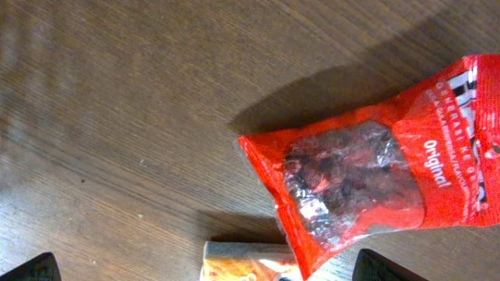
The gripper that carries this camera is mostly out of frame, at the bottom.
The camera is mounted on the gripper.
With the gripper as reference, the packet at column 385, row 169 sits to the right.
